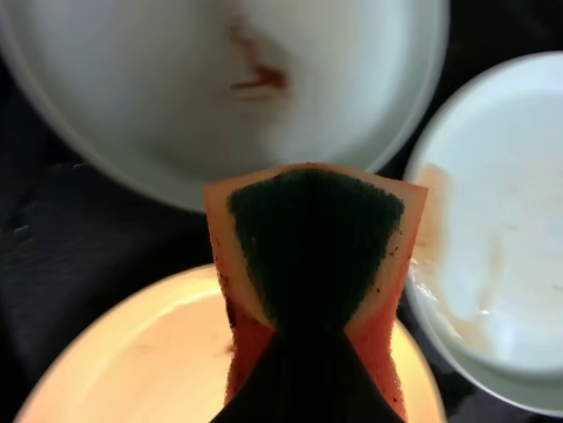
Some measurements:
Q: Please tell me the depth of point (113, 64) as seen from the camera.
A: 164 millimetres
Q: What's the depth to point (59, 242)?
A: 176 millimetres
Q: I'd like to know the distance between point (113, 64) and point (109, 33).
A: 12 millimetres
